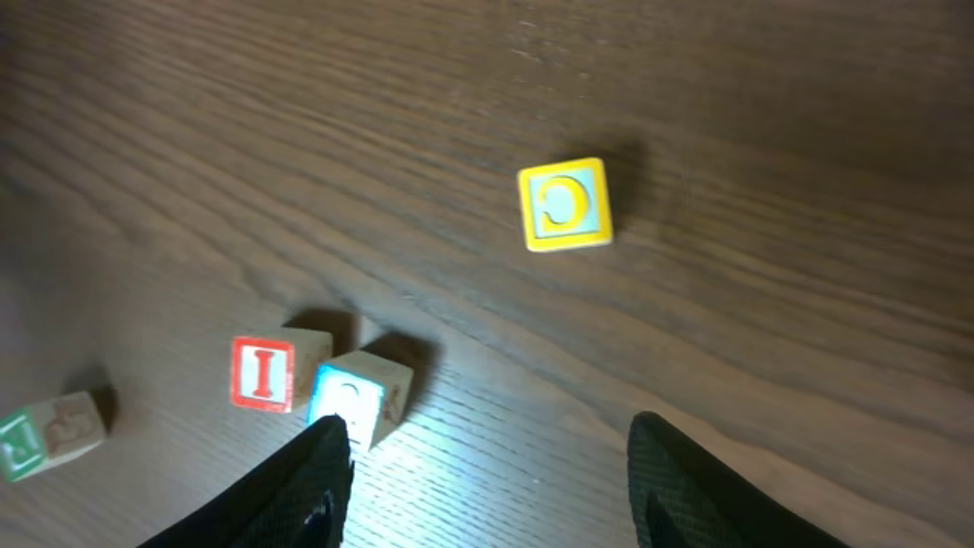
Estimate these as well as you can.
(1) Quick one: fingertip distance to the wooden block at pixel column 362, row 381?
1) 5.9 cm
2) 10.9 cm
Solution: 2
(2) Robot, how far forward along the gripper's pointing direction is the green block at pixel column 25, row 449 from your fingertips?
1) 3.5 cm
2) 10.8 cm
3) 6.2 cm
Solution: 2
(3) The green block at pixel column 25, row 449, left of the hand or right of it?
1) right
2) left
Solution: 2
